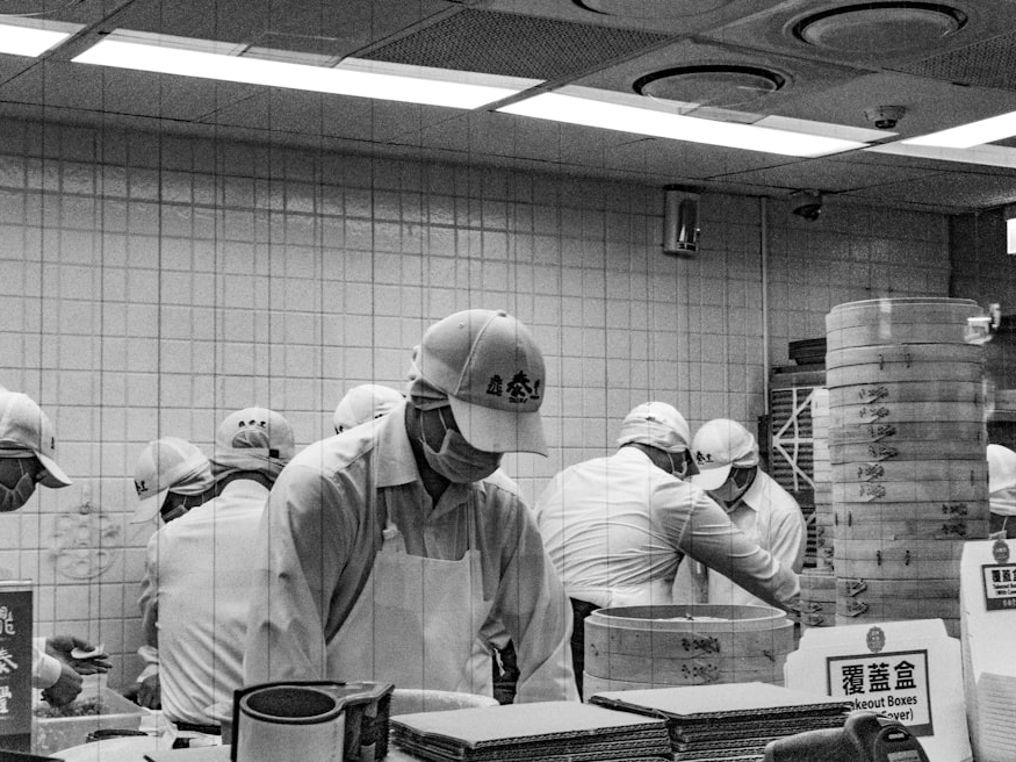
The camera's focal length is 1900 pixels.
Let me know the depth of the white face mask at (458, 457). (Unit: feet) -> 9 feet
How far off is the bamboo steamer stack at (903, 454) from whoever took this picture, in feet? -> 11 feet
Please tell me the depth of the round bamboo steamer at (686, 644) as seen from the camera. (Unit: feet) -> 10 feet
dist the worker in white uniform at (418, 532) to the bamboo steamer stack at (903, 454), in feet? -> 3 feet
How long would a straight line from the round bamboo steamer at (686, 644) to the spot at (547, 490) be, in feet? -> 1 foot
